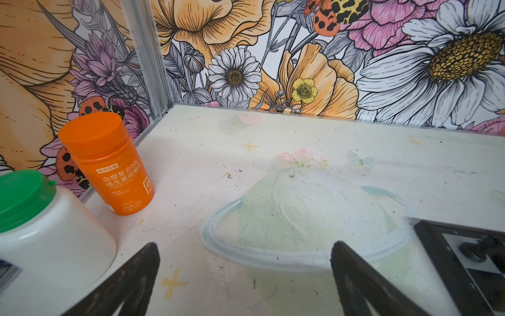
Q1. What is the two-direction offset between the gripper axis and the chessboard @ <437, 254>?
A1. right by 20.2 centimeters, down by 8.6 centimeters

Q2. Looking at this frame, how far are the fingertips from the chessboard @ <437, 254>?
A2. 22.7 centimeters

